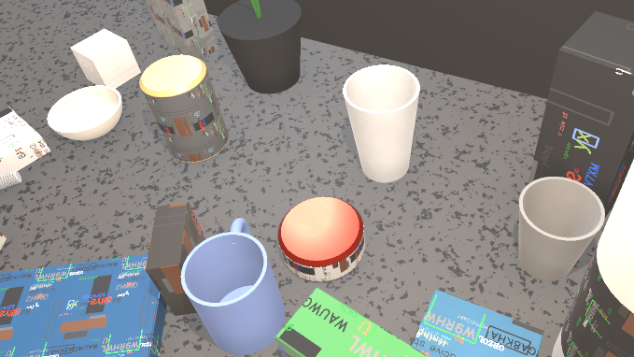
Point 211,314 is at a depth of 17 in.
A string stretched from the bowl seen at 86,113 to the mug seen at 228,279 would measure 15 in.
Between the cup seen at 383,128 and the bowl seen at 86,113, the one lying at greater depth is the bowl.
